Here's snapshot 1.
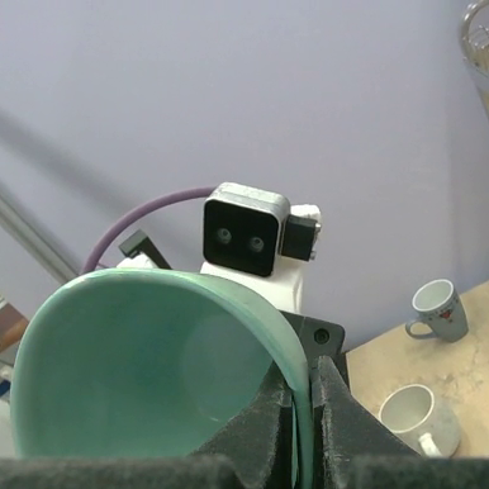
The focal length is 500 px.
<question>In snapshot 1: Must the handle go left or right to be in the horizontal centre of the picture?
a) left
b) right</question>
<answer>a</answer>
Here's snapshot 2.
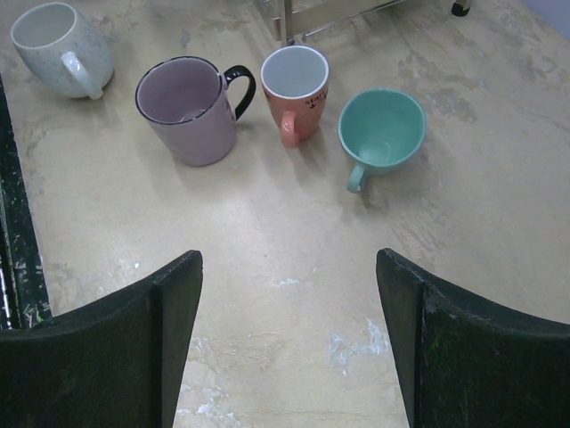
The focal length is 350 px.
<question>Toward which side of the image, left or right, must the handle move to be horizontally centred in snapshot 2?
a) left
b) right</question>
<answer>b</answer>
